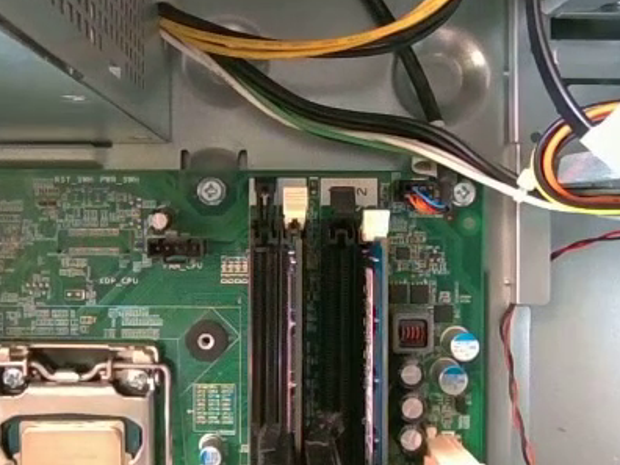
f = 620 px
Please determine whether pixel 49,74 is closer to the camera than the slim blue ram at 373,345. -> Yes.
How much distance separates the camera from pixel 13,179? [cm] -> 17.4
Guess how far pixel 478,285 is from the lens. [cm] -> 18.4
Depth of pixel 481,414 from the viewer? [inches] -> 7.1
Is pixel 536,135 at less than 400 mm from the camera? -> Yes.
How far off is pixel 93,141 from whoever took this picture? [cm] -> 17.9
